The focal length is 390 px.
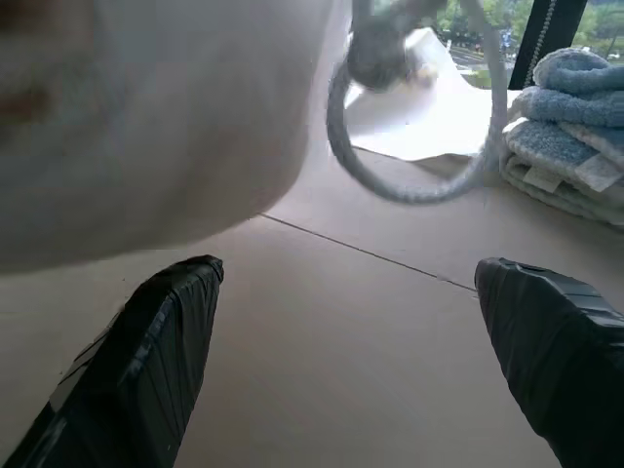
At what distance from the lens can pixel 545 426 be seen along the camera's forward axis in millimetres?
71

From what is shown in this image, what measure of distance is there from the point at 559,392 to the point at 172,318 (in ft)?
0.231

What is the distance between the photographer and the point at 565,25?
0.539m

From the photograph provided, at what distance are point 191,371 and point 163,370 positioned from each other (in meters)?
0.014

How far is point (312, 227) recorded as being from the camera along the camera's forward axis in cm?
21.6

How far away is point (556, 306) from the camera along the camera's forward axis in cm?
7.0

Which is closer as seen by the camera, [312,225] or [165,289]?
[165,289]

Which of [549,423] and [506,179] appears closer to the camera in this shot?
[549,423]

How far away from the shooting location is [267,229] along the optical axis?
212 millimetres

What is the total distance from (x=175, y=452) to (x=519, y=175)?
0.273 meters

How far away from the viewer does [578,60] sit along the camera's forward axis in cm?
28.2

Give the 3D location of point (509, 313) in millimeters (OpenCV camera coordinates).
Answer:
(45, 17, 85)

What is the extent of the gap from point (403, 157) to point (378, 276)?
0.460ft

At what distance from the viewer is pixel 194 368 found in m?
0.081

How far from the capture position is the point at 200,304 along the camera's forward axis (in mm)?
85

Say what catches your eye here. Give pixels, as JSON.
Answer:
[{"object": "looped cord", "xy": [420, 185]}]

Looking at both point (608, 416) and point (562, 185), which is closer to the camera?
point (608, 416)

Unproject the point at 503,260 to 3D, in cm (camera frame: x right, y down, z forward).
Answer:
(4.8, 0.6, 9.5)
